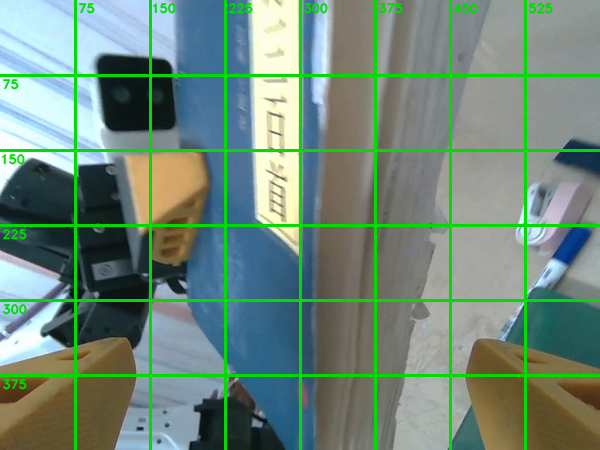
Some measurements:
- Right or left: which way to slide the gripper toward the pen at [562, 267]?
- right
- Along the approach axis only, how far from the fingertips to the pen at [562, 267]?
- 191 mm
